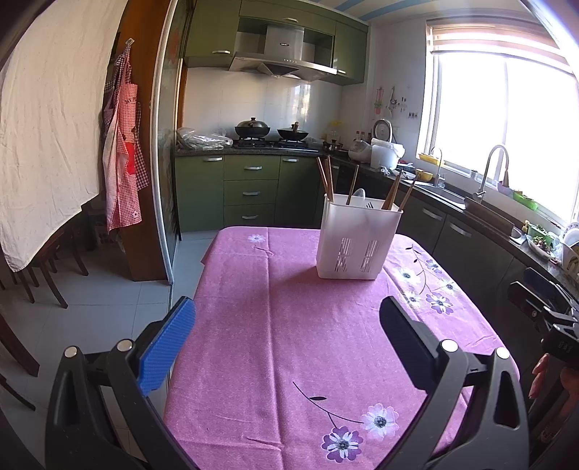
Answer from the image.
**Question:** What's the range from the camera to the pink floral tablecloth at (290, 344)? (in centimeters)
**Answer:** approx. 29 cm

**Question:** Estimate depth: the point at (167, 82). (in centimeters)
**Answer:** approx. 104 cm

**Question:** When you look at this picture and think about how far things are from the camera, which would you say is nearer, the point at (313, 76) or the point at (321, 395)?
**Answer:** the point at (321, 395)

